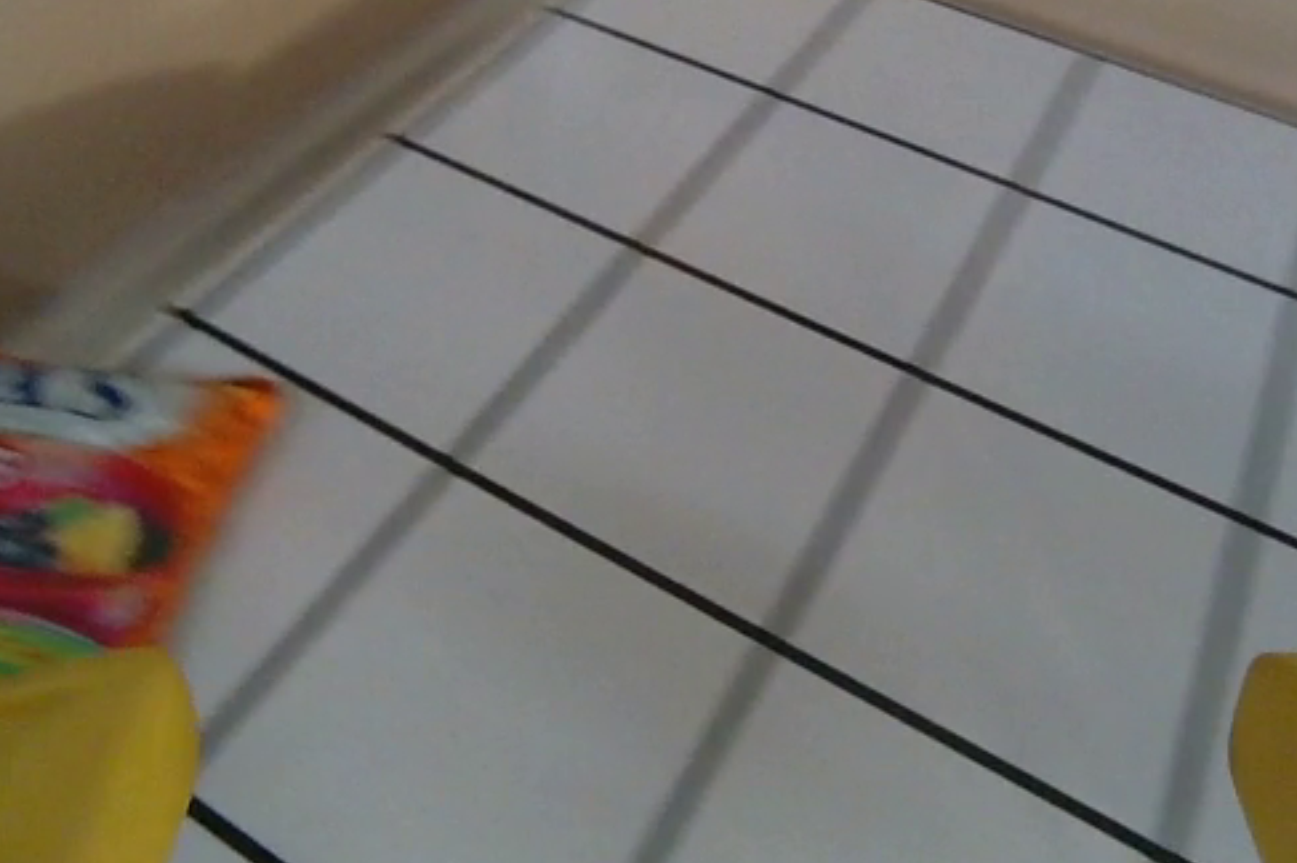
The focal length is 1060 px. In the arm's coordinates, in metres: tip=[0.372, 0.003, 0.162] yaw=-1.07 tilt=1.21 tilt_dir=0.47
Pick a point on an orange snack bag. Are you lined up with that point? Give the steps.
Orange snack bag: at (35, 504)
Where the gripper would land, going straight down: below the image
Offset right in the image ≈ -0.141 m
Offset up in the image ≈ 0.090 m
Image right, in the arm's axes = (cos(yaw), sin(yaw)) = (cos(-1.07), sin(-1.07)) = (0.480, -0.877)
Image up, in the arm's axes = (-sin(yaw), cos(yaw)) = (0.877, 0.480)
Move = offset right × image right + offset up × image up = -0.141 × (0.480, -0.877) + 0.090 × (0.877, 0.480) = (0.011, 0.167) m
Target = tip + move = (0.372, 0.003) + (0.011, 0.167) = (0.383, 0.170) m
Distance to move = √(0.011² + 0.167²) = 0.167 m
Lined up (within 0.02 m)? 0.167 ≥ 0.02, so no
